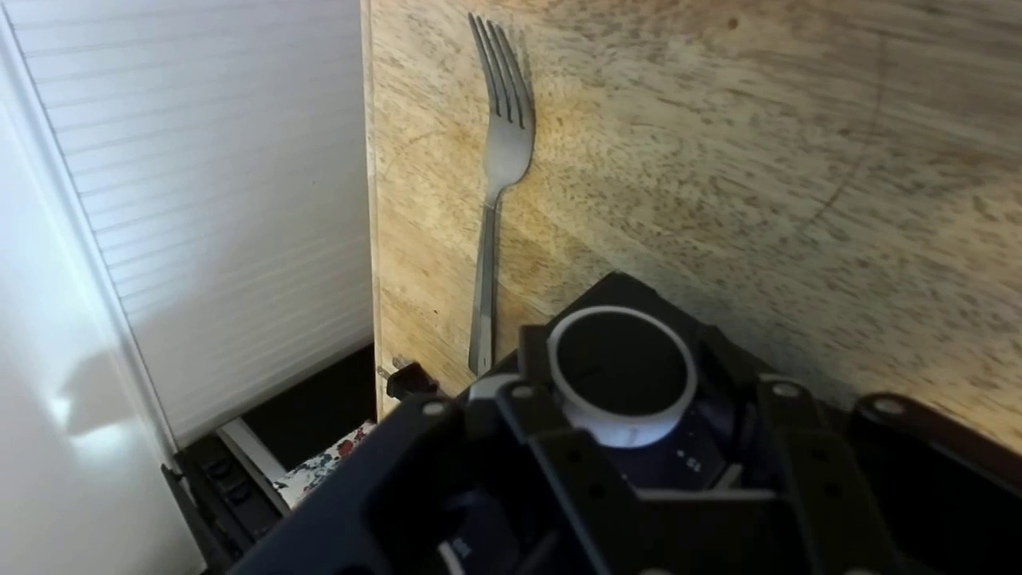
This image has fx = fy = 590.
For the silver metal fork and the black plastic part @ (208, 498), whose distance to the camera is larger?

The black plastic part.

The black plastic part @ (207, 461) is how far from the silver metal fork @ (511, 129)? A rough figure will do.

Approximately 1825mm.

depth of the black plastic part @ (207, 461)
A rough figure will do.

Approximately 1730mm.

